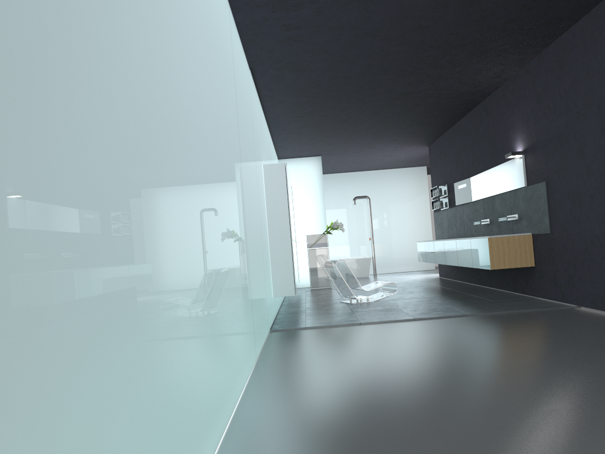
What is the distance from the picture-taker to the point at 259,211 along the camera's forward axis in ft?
23.9

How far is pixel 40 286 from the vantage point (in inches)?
46.8

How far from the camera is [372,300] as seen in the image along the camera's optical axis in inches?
399

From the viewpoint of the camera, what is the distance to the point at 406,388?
4032 millimetres

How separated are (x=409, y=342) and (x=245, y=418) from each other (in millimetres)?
2741

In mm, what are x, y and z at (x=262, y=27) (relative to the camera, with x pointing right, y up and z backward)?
(-476, 2514, -6246)

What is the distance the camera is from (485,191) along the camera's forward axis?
10.7m

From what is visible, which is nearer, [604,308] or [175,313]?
[175,313]

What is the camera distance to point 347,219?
1901cm

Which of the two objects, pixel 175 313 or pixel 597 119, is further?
pixel 597 119

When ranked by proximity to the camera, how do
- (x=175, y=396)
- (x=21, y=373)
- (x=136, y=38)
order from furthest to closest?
(x=175, y=396)
(x=136, y=38)
(x=21, y=373)

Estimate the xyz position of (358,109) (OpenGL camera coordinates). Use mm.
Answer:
(1108, 2553, -10392)

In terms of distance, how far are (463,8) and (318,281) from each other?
30.1 feet

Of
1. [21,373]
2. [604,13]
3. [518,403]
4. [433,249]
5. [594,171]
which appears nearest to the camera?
[21,373]

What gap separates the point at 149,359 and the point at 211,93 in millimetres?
2471

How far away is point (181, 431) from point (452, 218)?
1186cm

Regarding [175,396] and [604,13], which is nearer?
[175,396]

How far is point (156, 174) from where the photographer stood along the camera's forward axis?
223cm

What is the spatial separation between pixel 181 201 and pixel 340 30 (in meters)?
4.68

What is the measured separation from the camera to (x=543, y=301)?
819 cm

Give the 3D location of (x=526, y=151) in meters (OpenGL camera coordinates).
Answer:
(3.71, 1.44, -8.68)

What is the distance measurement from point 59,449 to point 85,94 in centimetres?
97

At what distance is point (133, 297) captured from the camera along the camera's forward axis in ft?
5.94
